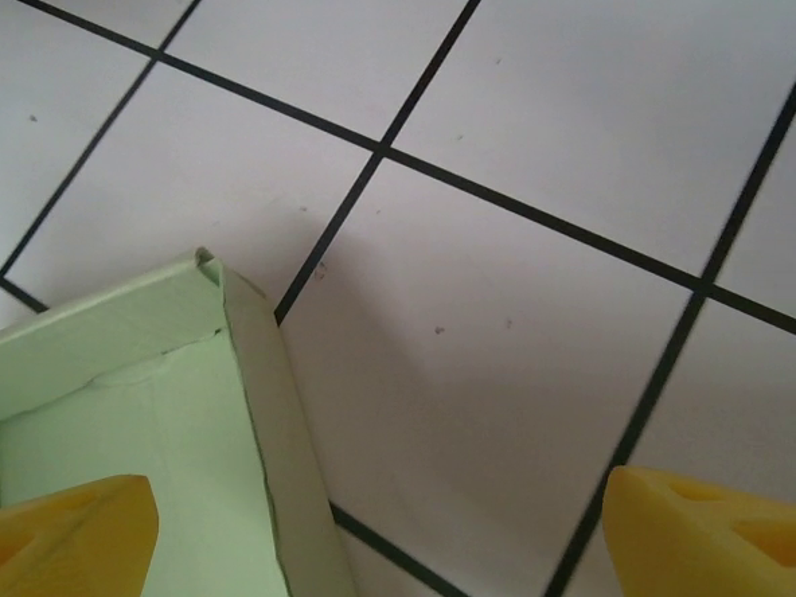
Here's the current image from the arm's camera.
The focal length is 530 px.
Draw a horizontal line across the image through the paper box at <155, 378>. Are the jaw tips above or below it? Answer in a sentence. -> The jaw tips appear below the paper box at <155, 378> in the image.
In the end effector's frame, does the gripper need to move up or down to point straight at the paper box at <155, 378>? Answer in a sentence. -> It's down in the gripper's frame.
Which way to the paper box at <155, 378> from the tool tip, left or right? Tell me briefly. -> Easy: left.
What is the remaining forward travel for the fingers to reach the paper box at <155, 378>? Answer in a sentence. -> That'd be 6.7 cm.
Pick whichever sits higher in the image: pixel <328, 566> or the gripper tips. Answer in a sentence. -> The gripper tips are higher in the image.
